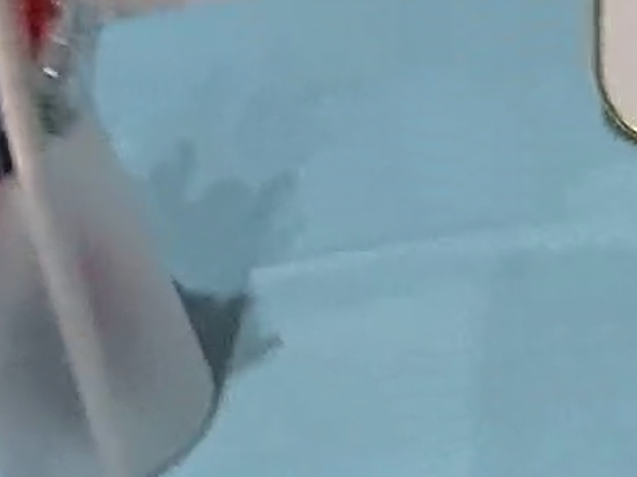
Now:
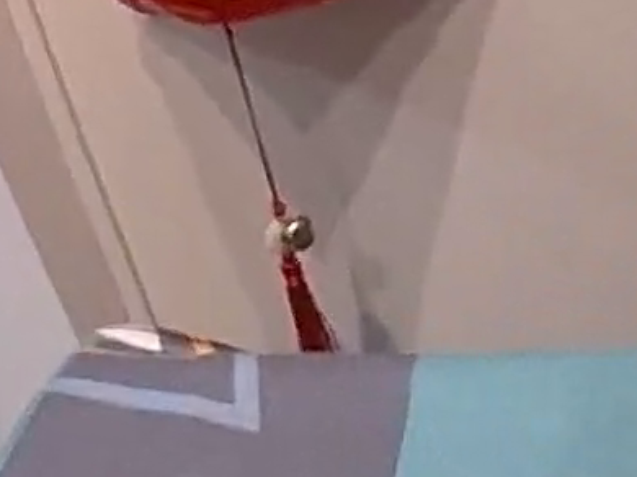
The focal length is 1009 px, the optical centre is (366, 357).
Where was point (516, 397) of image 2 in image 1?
[182, 35]
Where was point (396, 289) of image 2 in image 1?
hidden
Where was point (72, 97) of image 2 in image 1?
out of view
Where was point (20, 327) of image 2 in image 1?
out of view
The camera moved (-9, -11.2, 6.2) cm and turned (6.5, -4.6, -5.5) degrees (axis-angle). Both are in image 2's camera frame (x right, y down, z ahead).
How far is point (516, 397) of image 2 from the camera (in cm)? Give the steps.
In image 1: (182, 35)
Lens distortion: too large to triangulate
Depth ≈ 37.4 cm
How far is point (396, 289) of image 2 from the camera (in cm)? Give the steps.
In image 1: hidden, so can't triangulate
Depth ≈ 66.0 cm
